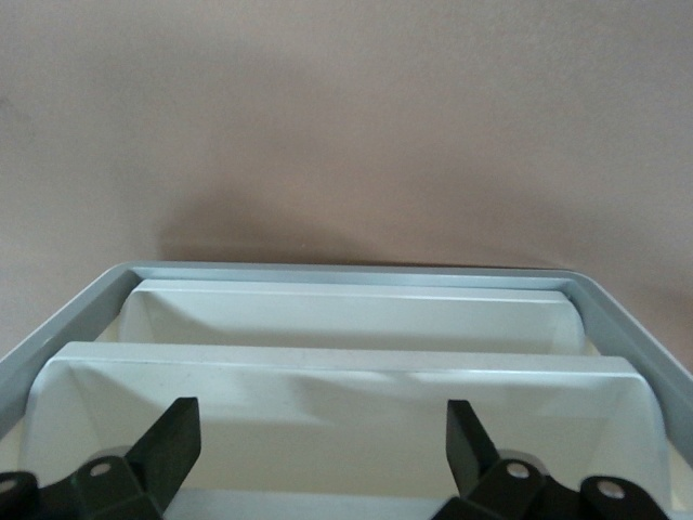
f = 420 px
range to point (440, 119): 220 mm.
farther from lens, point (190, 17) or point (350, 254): Point (350, 254).
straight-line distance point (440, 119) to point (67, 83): 199 mm.
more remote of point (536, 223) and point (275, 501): Point (536, 223).
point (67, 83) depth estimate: 222 mm.
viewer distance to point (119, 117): 229 mm.
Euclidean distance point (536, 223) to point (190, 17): 213 mm.
